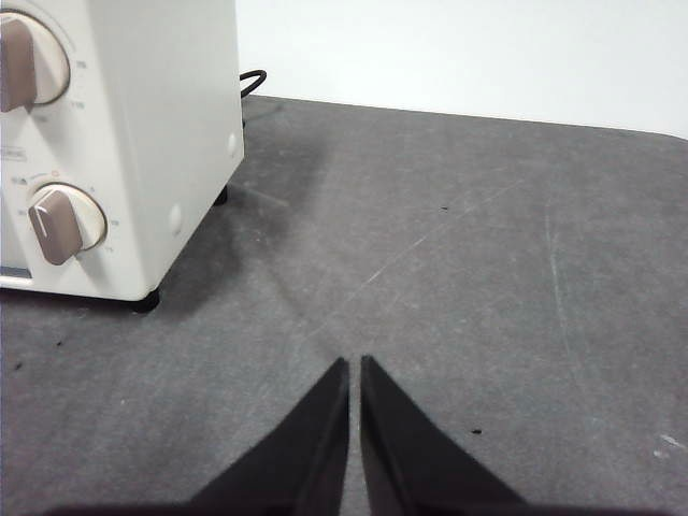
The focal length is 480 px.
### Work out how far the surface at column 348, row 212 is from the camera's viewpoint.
16.8 inches

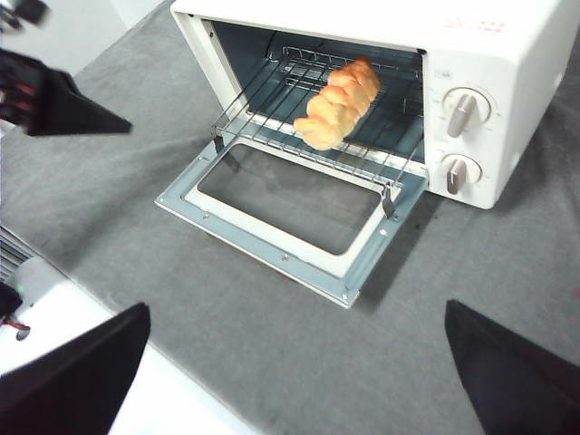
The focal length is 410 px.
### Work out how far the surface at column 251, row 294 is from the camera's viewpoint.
17.8 inches

